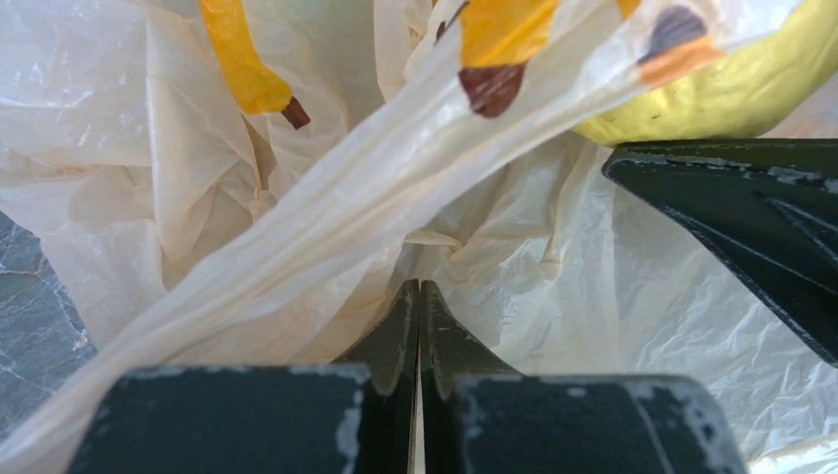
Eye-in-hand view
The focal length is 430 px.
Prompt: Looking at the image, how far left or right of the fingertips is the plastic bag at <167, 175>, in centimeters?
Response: That's 7.5cm to the left.

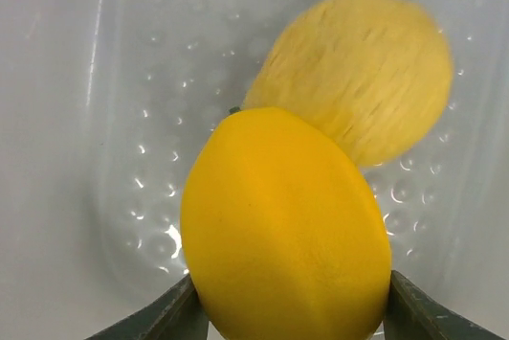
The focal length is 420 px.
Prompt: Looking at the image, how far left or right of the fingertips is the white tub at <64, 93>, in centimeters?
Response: That's 11.0cm to the left.

